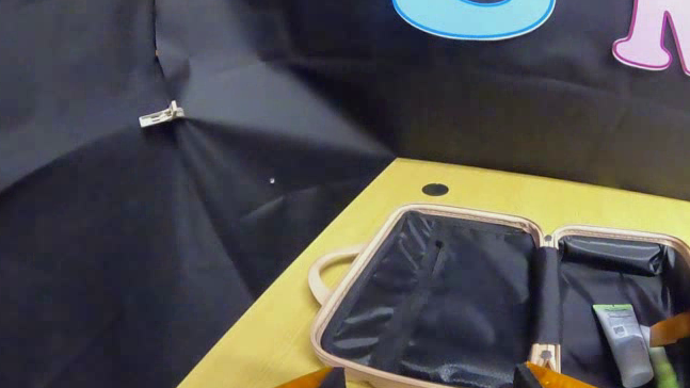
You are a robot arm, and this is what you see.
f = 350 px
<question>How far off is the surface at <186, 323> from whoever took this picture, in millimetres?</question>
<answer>698 mm</answer>
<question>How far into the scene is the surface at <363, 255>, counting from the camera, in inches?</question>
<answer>16.9 in</answer>
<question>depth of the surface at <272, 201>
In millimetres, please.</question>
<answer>834 mm</answer>
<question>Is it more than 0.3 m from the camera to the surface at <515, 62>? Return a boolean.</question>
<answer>True</answer>
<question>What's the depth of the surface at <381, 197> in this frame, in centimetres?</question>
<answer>69.8 cm</answer>
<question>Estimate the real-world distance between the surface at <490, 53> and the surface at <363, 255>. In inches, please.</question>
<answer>17.7 in</answer>
